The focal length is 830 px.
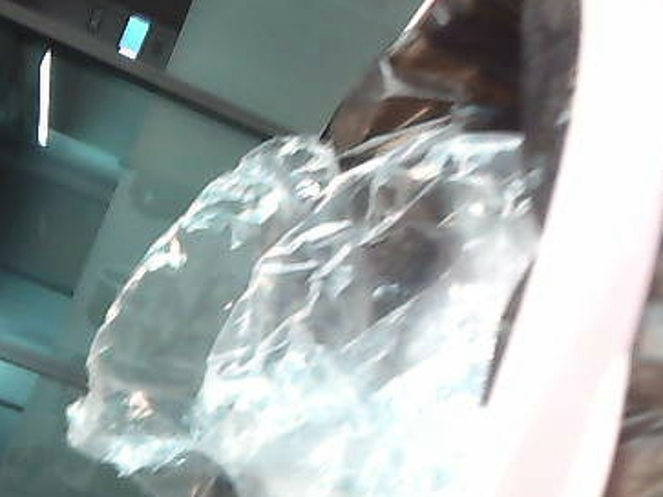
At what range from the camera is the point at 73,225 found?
3106 millimetres

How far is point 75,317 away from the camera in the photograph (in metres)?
2.806

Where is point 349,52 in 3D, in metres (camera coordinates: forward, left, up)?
(3.180, -0.065, 0.733)

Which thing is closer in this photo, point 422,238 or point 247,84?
point 422,238

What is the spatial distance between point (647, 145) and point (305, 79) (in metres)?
3.047

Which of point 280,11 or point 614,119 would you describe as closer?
point 614,119

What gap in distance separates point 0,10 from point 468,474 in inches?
126.14

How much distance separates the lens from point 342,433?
0.246 meters

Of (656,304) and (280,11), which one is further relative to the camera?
(280,11)

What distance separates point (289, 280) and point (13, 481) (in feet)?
8.725

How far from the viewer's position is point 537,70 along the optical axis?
0.178 m

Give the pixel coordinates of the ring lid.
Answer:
[572, 338]

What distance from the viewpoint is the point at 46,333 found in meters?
3.013

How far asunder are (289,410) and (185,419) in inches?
1.96

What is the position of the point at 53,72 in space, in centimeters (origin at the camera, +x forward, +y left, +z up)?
(311.1, 104.4, 66.3)

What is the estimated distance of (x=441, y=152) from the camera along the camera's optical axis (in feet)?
0.813

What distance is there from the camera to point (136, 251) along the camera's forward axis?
9.481 feet

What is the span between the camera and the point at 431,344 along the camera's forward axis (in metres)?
0.265
